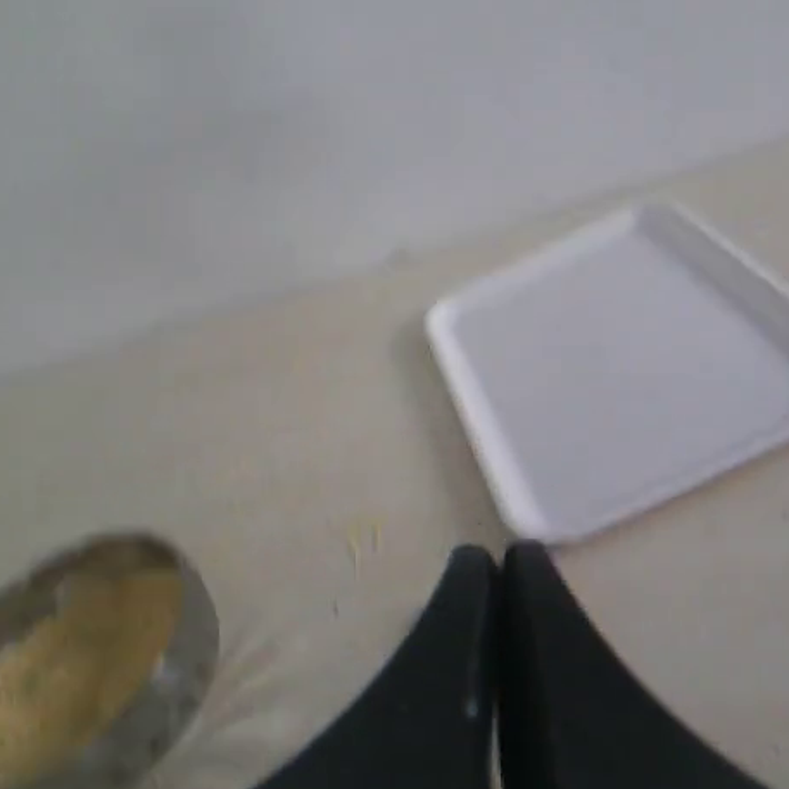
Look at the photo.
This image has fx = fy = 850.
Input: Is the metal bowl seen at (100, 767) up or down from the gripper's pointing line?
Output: Down
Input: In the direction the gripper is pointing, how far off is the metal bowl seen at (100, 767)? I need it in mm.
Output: 171 mm
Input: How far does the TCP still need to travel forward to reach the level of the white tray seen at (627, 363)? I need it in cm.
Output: 36.7 cm
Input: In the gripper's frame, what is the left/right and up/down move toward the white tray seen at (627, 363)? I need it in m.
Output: Right: 0.078 m, then down: 0.093 m
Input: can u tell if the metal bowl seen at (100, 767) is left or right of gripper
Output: Left
